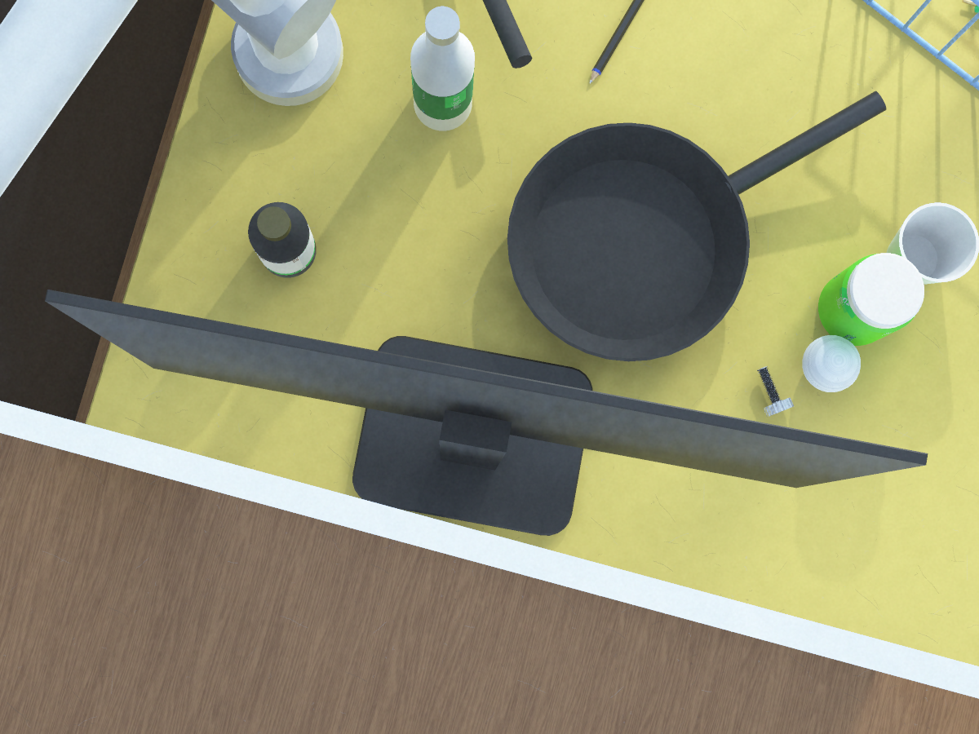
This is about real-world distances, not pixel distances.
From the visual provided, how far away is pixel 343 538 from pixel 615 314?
0.86 metres

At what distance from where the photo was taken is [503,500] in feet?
4.77

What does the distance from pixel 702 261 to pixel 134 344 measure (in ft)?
2.00

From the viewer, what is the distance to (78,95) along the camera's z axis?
1.84m

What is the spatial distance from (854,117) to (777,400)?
28.8 cm

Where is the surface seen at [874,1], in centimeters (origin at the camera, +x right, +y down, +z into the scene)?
(39.9, -38.0, 153.3)

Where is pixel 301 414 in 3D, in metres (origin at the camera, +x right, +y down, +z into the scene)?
(-0.187, 0.048, 1.469)

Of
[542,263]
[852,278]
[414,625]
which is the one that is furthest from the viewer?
[414,625]

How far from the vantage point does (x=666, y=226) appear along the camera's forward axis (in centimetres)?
150.0

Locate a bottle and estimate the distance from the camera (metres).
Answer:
(442, 72), 1.350 metres

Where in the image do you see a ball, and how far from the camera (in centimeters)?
(831, 363), 143.5 centimeters

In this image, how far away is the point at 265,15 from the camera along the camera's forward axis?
1301 millimetres

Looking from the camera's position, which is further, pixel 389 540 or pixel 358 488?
pixel 389 540

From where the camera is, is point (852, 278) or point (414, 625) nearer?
point (852, 278)

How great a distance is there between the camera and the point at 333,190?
4.915ft

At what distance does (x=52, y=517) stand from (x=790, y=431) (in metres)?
1.50

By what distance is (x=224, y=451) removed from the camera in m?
1.46

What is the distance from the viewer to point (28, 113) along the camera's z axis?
1.02m

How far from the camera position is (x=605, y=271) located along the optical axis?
1.49m
